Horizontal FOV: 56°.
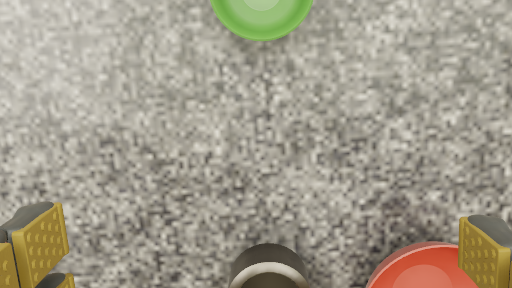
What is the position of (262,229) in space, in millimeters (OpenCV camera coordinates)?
(8, 106, 595)

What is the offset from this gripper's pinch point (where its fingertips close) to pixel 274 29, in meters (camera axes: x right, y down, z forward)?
(0.018, -0.161, 0.352)

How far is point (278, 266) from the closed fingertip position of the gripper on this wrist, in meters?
0.398

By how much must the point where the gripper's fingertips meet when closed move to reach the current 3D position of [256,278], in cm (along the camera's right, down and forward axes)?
(-0.2, 13.4, 44.1)

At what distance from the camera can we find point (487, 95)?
556 mm

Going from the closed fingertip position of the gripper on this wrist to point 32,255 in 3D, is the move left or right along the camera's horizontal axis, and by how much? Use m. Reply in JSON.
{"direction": "left", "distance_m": 0.068}

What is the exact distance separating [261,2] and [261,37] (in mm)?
53

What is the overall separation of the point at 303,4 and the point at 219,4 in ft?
0.291

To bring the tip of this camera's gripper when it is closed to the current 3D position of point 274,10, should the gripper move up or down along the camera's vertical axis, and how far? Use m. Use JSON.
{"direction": "up", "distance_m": 0.184}

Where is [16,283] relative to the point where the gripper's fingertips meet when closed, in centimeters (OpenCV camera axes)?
(-6.8, 0.1, -3.4)

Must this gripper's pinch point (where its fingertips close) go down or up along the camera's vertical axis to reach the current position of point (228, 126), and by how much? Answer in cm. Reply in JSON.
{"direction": "up", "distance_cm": 5.7}

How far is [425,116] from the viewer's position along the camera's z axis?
0.562 meters

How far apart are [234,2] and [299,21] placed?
3.11 inches

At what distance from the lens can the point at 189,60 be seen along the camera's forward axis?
0.548 metres

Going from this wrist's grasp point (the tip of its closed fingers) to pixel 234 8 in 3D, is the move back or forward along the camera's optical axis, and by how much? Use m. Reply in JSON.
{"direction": "forward", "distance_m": 0.357}

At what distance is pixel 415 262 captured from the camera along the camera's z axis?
593mm

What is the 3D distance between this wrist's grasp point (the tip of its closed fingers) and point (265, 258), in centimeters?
40.5

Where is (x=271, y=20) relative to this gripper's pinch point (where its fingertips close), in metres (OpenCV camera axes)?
(0.015, -0.173, 0.360)

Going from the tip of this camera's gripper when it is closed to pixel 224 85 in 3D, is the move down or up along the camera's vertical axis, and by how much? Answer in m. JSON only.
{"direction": "up", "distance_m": 0.105}

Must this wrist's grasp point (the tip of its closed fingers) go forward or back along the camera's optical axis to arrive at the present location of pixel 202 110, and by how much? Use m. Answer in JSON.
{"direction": "forward", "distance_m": 0.397}
